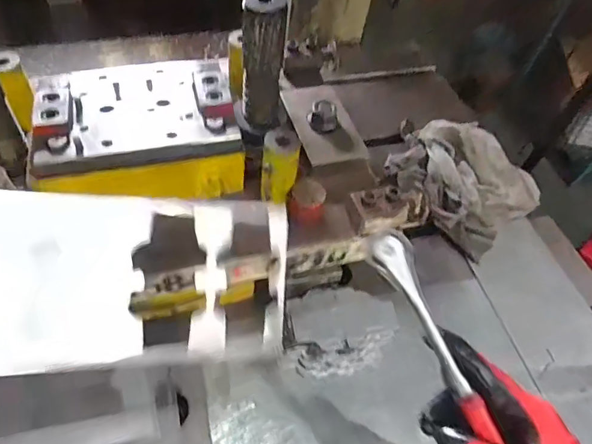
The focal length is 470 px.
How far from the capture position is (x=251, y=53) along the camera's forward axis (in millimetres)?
509

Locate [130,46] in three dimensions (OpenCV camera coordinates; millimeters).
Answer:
(-492, -522, 1355)

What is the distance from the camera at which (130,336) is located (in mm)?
332

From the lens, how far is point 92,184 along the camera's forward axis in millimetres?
494

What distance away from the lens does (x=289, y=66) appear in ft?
2.380

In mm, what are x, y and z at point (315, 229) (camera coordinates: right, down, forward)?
(23, 9, 558)

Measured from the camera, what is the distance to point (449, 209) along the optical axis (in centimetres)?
75.9

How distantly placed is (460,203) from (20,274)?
0.621 meters

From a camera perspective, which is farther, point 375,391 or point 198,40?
point 198,40

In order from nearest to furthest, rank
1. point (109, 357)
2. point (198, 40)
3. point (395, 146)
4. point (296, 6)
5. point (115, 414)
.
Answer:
point (109, 357)
point (115, 414)
point (395, 146)
point (296, 6)
point (198, 40)

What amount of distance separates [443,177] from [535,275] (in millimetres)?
195

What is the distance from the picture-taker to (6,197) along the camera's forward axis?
0.949 feet

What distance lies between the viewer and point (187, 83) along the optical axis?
22.17 inches

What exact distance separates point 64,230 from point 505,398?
0.330 metres

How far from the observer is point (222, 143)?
518 millimetres

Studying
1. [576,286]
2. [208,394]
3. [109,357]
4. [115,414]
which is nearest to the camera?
[109,357]

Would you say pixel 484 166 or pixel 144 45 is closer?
pixel 484 166

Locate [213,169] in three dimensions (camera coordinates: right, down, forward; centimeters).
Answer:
(-9.7, -6.1, 54.1)

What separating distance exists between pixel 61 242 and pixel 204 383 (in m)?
0.306

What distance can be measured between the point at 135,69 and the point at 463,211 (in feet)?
1.688

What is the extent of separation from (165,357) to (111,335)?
4.6cm

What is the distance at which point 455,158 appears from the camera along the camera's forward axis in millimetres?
802

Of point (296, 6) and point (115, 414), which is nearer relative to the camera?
point (115, 414)
